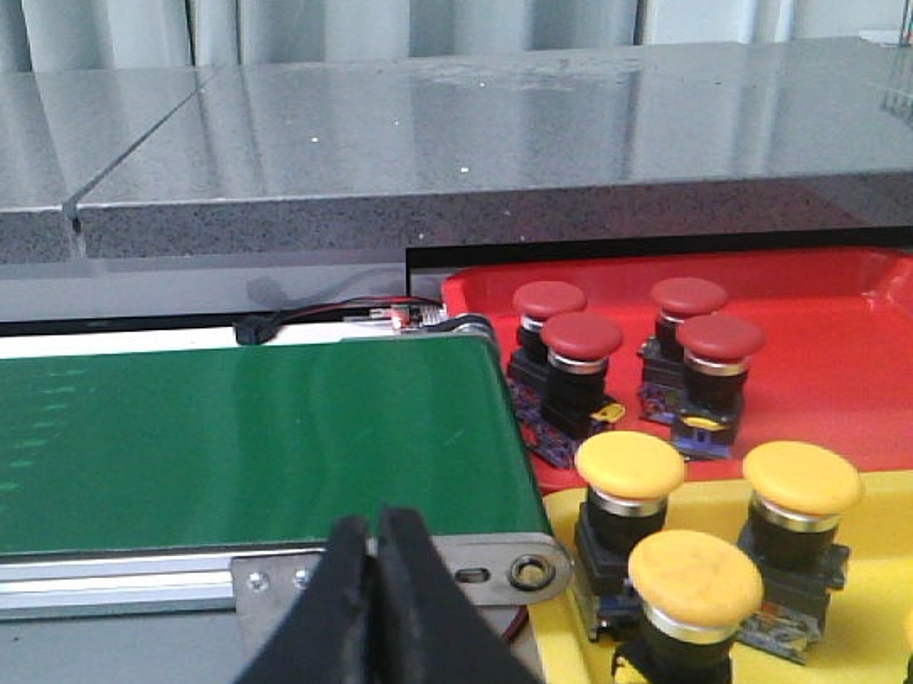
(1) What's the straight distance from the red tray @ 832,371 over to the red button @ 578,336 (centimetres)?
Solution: about 20.6 cm
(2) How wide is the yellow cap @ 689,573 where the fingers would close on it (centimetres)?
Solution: about 3.7 cm
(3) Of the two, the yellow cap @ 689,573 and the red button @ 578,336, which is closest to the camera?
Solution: the yellow cap
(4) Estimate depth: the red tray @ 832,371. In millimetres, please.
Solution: about 499 mm
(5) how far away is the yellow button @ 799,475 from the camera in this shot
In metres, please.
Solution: about 0.288 m
